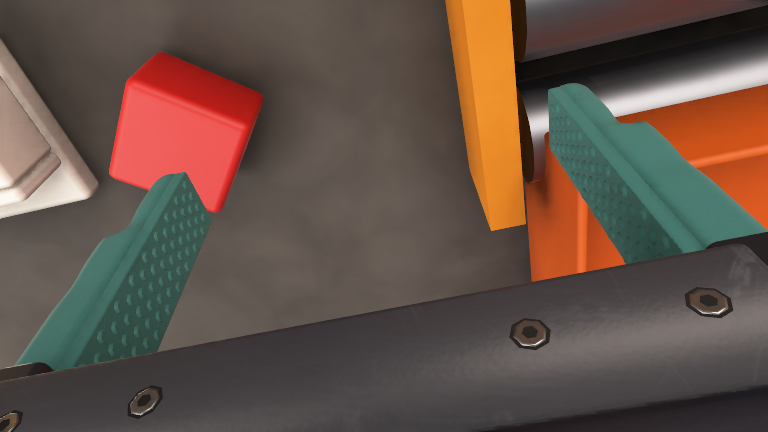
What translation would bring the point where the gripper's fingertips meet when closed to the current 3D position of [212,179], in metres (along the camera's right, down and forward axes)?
(-0.073, 0.001, 0.070)

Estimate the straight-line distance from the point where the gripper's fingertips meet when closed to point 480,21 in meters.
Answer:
0.067

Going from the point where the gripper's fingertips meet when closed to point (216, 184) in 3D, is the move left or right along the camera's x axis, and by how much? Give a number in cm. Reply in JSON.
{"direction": "left", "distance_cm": 7.2}

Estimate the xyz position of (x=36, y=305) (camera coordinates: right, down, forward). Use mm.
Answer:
(-227, 59, 319)

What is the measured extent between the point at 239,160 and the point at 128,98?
5.0 cm

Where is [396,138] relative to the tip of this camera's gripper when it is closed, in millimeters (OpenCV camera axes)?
(12, -23, 106)

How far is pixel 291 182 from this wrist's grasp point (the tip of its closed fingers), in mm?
128

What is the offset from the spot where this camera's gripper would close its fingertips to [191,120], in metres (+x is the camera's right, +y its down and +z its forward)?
(-0.076, -0.022, 0.053)

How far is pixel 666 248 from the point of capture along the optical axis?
8.6 cm

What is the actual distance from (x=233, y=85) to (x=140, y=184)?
0.062 m

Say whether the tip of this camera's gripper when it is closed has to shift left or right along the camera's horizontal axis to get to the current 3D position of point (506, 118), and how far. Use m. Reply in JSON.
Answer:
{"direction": "right", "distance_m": 0.054}

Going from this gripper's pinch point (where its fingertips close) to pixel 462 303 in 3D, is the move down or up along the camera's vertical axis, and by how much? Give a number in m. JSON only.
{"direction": "down", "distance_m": 0.029}

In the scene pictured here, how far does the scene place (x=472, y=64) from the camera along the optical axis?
7.08 inches

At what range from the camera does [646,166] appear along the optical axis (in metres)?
0.100

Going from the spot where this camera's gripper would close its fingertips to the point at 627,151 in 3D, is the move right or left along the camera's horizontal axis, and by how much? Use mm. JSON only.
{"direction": "right", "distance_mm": 58}

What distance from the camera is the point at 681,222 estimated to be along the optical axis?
86 millimetres

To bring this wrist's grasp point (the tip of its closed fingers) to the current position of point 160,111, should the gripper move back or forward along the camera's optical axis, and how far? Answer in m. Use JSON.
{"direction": "forward", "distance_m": 0.050}

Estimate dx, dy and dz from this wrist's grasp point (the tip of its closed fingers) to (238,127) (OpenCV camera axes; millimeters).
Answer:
(-57, -20, 56)

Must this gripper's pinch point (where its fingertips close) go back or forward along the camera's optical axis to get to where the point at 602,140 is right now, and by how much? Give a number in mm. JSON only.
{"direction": "back", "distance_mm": 39}

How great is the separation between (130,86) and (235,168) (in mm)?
52
